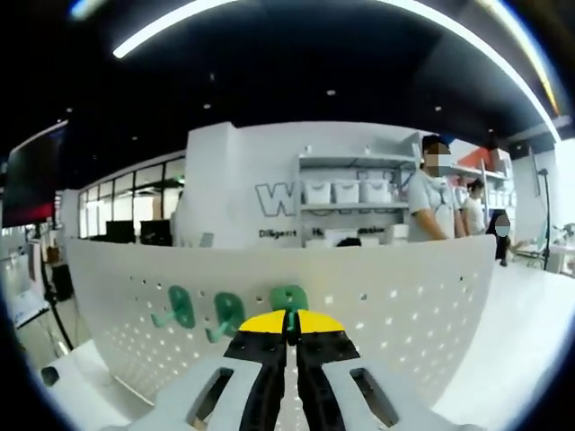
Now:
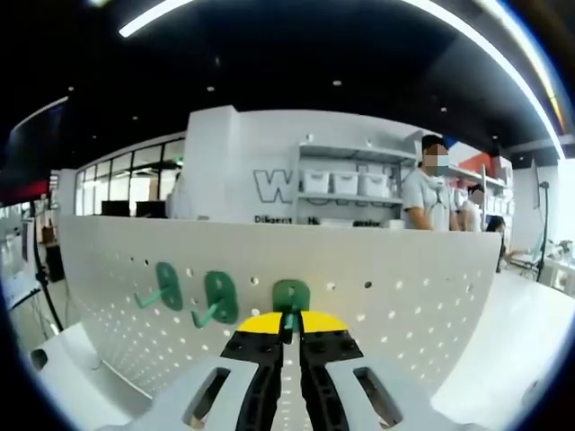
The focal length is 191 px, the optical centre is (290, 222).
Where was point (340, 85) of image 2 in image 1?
[335, 95]
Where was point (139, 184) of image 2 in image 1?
[142, 203]
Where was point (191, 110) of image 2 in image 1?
[190, 129]
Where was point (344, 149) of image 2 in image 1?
[343, 158]
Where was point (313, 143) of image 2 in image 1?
[312, 154]
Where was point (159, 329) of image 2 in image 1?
[173, 345]
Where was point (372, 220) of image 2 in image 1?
[376, 226]
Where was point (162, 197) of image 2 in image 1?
[166, 216]
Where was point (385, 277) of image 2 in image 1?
[383, 287]
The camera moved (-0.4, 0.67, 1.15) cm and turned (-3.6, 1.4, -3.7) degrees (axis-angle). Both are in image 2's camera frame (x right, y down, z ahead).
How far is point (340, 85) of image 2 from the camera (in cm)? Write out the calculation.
In image 1: (335, 95)
Lens distortion: too large to triangulate
Depth by eye ≈ 190.4 cm
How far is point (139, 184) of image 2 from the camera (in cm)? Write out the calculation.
In image 1: (142, 203)
Lens distortion: too large to triangulate
Depth by eye ≈ 316.5 cm
